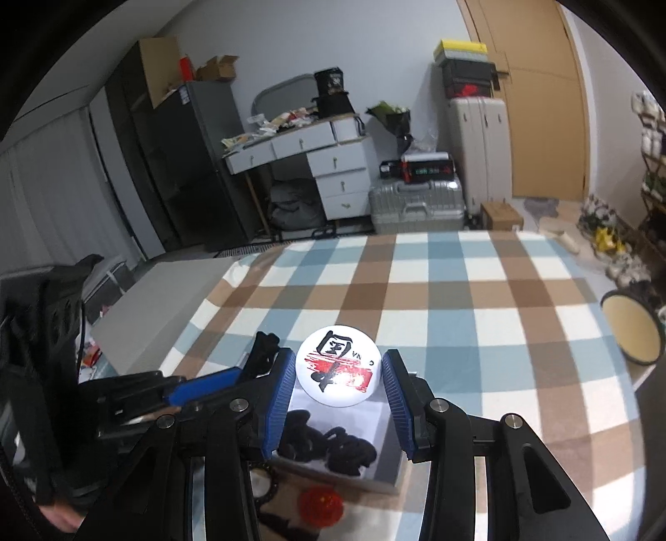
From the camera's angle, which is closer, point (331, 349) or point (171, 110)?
point (331, 349)

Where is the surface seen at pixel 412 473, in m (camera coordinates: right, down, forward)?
(0.064, 0.163, 0.178)

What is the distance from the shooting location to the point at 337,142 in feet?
4.238

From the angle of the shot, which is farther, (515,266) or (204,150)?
(204,150)

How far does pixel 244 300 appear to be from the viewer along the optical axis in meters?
0.467

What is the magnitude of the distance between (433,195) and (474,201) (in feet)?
1.058

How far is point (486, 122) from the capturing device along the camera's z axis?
3.038 ft

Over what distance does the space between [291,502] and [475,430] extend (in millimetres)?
209

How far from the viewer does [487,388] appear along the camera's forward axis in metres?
0.221

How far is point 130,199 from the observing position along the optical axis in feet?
6.530

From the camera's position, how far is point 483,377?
0.233 meters

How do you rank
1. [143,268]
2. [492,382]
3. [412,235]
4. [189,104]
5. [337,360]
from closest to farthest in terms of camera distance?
[337,360]
[492,382]
[412,235]
[189,104]
[143,268]

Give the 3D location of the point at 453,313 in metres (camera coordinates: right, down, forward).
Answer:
(0.150, 0.032, 0.318)

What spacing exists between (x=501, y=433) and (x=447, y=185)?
1.206 meters

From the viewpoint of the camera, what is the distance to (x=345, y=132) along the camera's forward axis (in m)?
1.257

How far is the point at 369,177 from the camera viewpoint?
1.380 meters

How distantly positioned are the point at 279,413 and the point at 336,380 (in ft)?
0.117

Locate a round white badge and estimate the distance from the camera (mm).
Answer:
(338, 370), 117 mm
